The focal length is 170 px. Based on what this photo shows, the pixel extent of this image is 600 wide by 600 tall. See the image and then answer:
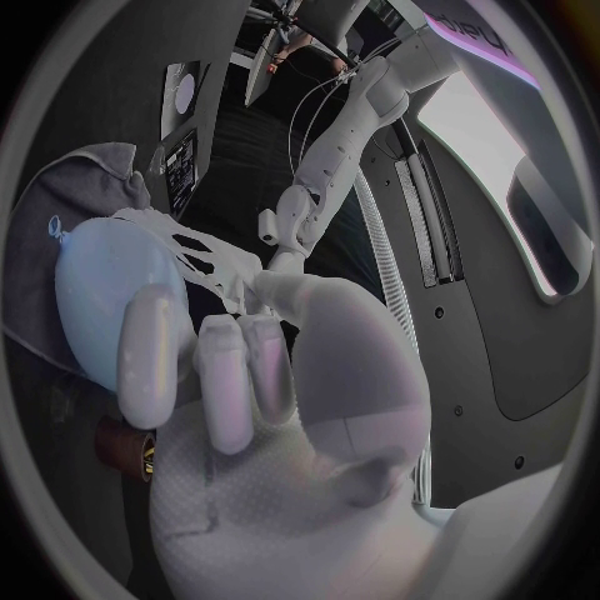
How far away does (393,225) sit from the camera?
1556 millimetres

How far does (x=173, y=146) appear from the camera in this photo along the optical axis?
11.06 inches

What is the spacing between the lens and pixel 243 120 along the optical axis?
5.014 ft

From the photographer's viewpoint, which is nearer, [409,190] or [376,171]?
[409,190]

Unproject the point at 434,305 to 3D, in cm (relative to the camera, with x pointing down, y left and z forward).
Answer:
(3.6, -110.0, 106.7)

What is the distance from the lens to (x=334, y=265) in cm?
135.3

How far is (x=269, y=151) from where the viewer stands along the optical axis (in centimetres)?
149.9

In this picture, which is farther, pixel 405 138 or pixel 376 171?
pixel 376 171

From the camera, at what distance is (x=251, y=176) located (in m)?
1.259

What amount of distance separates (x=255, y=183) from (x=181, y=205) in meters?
0.959

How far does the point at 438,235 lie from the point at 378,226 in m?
1.536

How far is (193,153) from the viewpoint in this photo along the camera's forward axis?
38.0 centimetres

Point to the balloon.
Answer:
[106,294]

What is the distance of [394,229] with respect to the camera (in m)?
1.536

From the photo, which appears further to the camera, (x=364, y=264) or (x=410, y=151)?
(x=364, y=264)

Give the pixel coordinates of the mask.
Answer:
[199, 261]

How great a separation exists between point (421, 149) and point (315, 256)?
0.958 m

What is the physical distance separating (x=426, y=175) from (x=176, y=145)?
70.9cm

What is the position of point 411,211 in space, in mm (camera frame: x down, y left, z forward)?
(-222, -367, 429)
